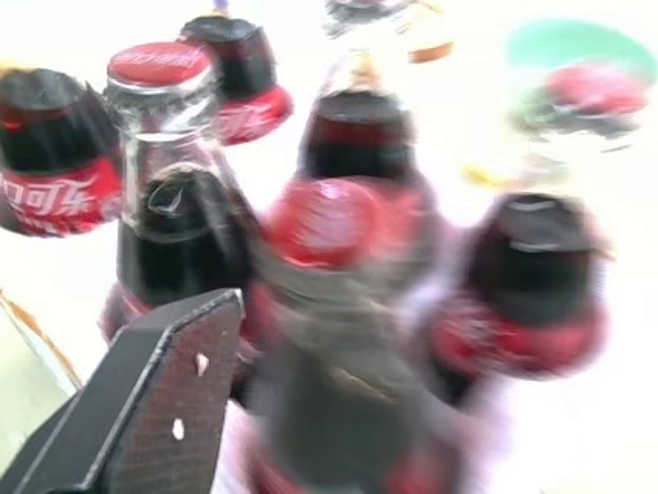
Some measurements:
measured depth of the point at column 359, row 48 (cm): 20.8
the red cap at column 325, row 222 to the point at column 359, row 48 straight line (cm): 10.5
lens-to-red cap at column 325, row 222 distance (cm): 12.4
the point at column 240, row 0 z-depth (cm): 27.7
